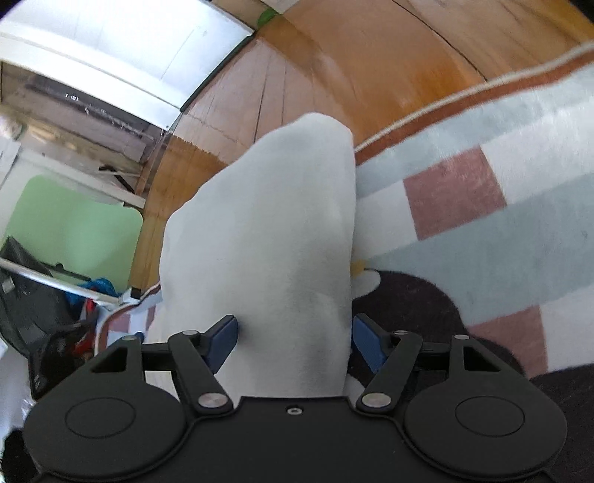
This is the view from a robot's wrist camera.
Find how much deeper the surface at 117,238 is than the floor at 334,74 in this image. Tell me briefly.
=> By about 56.1 centimetres.
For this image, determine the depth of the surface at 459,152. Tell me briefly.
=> Somewhere near 16.9 centimetres.
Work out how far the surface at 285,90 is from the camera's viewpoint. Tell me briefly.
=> Close to 45.9 centimetres.
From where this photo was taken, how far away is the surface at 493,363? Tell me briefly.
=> Estimated at 6.5 centimetres.
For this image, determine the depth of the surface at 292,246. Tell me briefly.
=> Approximately 15.6 centimetres.
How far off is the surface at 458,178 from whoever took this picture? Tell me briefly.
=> The depth is 16.6 centimetres.
